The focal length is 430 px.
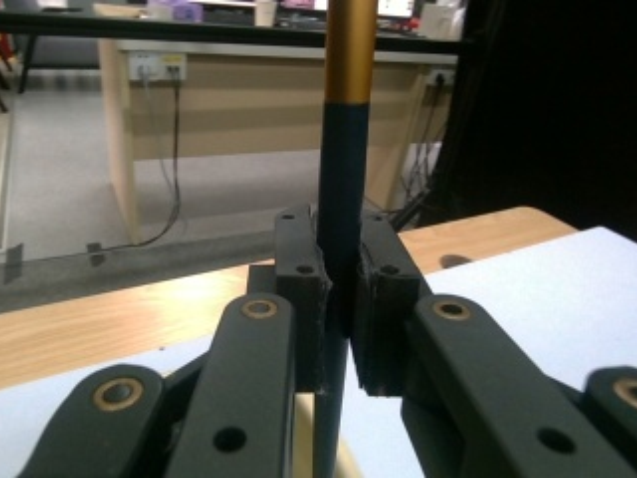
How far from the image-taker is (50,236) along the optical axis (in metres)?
1.599

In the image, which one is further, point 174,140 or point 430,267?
point 174,140

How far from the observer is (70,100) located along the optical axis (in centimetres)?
302.4

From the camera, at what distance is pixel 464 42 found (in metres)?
1.373

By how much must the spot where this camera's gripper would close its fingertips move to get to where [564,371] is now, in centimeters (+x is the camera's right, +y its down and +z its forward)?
(19.8, 10.0, 25.0)

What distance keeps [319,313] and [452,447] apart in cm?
3.1

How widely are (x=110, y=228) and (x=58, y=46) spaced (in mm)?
2343

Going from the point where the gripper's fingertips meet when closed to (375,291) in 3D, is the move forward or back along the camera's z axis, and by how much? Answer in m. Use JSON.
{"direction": "back", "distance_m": 0.032}

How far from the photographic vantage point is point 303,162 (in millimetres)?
2506

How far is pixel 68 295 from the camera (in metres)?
1.332

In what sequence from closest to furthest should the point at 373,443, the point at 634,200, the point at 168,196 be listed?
1. the point at 373,443
2. the point at 634,200
3. the point at 168,196

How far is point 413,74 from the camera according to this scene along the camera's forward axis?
1.807 meters

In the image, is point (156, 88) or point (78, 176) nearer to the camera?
point (156, 88)

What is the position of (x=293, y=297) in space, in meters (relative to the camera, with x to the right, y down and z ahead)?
(-0.005, 0.011, 0.082)

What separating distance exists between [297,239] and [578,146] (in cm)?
129.6

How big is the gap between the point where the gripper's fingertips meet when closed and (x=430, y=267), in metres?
0.409

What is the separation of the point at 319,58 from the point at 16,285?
1296mm

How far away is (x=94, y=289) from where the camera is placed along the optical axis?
1.376 m

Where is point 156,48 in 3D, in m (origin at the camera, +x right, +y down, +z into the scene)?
(-0.498, -0.583, 1.283)

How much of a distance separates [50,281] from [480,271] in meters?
1.398

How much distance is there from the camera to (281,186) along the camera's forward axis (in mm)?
2204

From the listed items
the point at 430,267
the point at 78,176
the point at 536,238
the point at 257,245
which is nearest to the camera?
the point at 430,267

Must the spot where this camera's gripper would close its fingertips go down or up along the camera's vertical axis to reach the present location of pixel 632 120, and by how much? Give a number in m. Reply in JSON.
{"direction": "up", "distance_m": 0.281}

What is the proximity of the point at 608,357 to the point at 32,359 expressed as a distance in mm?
470

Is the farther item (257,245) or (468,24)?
(257,245)

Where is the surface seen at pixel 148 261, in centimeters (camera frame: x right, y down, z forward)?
(-62.3, 8.4, 153.4)

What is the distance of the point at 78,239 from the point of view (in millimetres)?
1601
